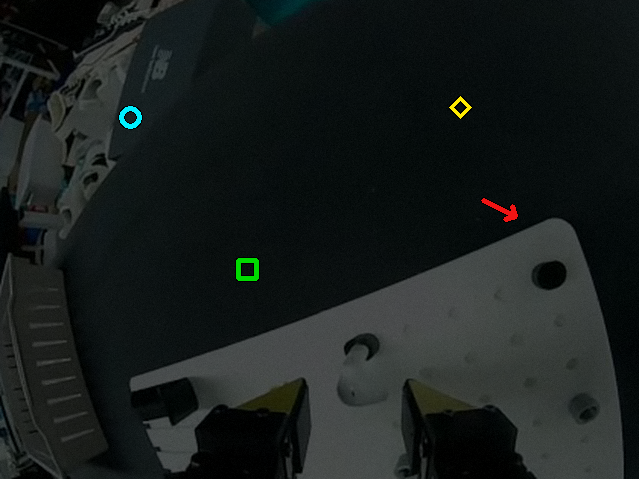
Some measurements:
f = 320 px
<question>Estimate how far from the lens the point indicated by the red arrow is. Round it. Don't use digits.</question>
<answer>Twelve centimetres.</answer>
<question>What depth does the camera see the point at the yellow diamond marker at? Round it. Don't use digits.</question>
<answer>Thirteen centimetres.</answer>
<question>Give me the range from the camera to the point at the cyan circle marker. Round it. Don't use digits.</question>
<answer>Forty-six centimetres.</answer>
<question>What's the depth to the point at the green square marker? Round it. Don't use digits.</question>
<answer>Seventeen centimetres.</answer>
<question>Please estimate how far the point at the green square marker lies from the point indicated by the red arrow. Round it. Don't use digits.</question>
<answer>Thirteen centimetres.</answer>
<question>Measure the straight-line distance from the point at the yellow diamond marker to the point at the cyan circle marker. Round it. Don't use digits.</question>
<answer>Fifty-four centimetres.</answer>
